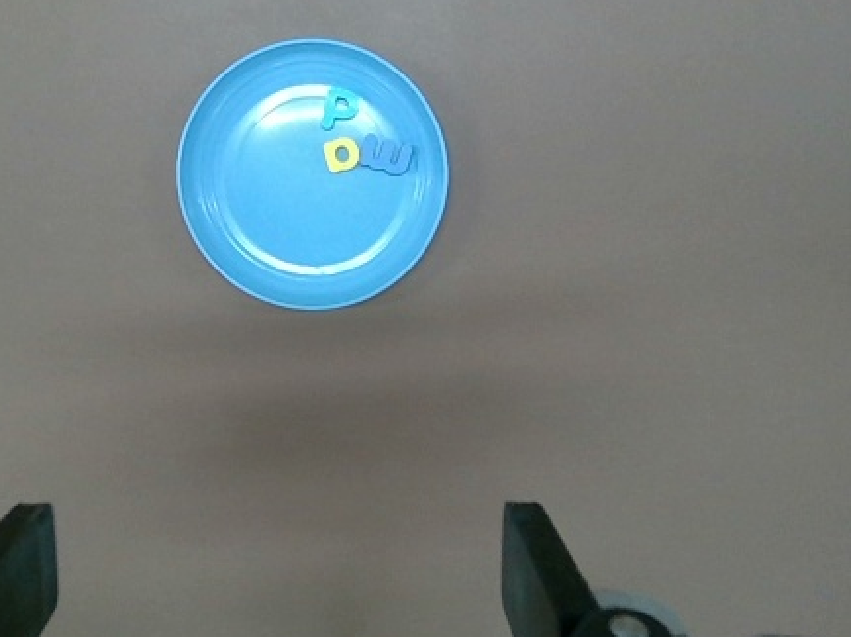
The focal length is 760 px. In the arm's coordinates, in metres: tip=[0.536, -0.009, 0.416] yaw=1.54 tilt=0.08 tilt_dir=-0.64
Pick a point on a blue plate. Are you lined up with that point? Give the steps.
Blue plate: at (312, 173)
Spot straight below the gripper: (341, 230)
Error right in the image: about -0.020 m
Error up in the image: about 0.043 m
Image right, in the arm's axes = (cos(yaw), sin(yaw)) = (cos(1.54), sin(1.54)) = (0.031, 1.000)
Image up, in the arm's axes = (-sin(yaw), cos(yaw)) = (-1.000, 0.031)
Move = error right * image right + error up * image up = -0.020 * (0.031, 1.000) + 0.043 * (-1.000, 0.031) = (-0.044, -0.019) m
Goal = tip + move = (0.536, -0.009) + (-0.044, -0.019) = (0.492, -0.028) m
Distance to move = sqrt((-0.044)^2 + (-0.019)^2) = 0.048 m
Lined up (within 0.02 m)? 0.048 >= 0.02, so no
